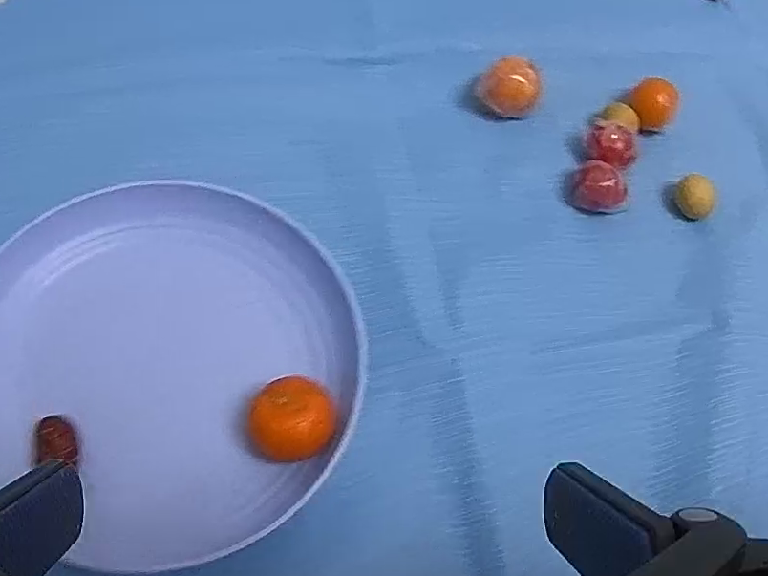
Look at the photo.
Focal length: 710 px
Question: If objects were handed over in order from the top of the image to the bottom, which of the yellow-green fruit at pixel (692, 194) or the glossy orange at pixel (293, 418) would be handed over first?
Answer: the yellow-green fruit

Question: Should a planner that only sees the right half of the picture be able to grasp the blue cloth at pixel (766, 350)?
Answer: yes

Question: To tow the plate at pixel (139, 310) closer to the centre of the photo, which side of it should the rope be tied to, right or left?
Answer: right

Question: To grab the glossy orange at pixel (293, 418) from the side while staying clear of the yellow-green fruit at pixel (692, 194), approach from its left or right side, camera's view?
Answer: left

